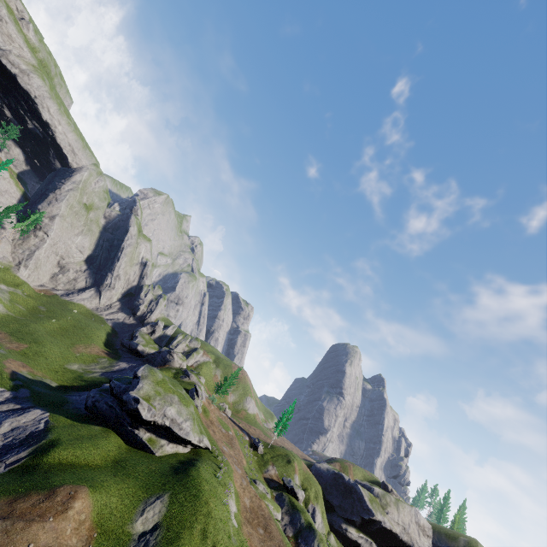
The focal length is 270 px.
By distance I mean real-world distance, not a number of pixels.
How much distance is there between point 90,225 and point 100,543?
8007 cm

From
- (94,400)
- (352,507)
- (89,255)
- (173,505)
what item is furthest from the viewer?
(89,255)

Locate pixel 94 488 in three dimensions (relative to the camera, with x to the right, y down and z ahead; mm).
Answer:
(-14444, 17340, 22062)

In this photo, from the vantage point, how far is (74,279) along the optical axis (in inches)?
2901

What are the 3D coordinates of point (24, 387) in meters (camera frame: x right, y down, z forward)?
(-30.43, 13.94, 33.41)

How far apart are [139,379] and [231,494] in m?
16.6

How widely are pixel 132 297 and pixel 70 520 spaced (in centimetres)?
6680

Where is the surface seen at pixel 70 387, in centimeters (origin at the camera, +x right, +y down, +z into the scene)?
(-3171, 1782, 4272)

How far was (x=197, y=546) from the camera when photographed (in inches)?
861

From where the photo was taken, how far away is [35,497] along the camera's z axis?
1975 cm

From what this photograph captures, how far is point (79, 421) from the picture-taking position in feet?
99.2

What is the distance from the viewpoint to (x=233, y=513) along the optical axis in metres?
28.2

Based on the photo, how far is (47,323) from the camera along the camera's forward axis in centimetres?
5459

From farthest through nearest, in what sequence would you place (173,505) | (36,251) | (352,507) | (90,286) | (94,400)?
(90,286)
(36,251)
(352,507)
(94,400)
(173,505)

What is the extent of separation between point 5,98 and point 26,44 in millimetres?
15377

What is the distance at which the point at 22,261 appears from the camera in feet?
207

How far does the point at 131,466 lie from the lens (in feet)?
87.4

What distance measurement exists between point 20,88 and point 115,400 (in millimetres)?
83783

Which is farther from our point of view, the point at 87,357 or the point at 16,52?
the point at 16,52

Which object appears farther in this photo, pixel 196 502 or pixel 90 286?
pixel 90 286

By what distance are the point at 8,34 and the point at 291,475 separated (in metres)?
118

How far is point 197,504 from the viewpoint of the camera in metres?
24.4
